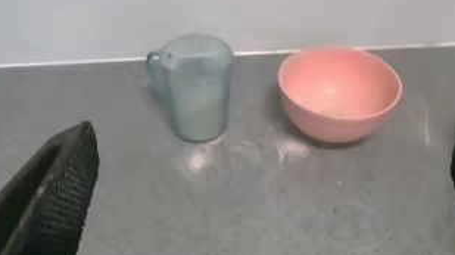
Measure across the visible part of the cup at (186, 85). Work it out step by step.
Actual size ≈ 12.5 cm
Opposite edges: (183, 138), (190, 33)
Apparent size = √((190 − 183)² + (138 − 33)²) = 105 px
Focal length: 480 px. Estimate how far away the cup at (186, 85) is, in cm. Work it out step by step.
Distance from the camera = focal length × actual size / apparent size = 480 × 12.5 / 105 = 57.1 cm
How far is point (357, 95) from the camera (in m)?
0.614
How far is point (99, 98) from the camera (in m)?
0.655
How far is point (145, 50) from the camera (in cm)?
71.8
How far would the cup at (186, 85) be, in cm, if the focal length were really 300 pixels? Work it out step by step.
Distance from the camera = focal length × actual size / apparent size = 300 × 12.5 / 105 = 35.7 cm
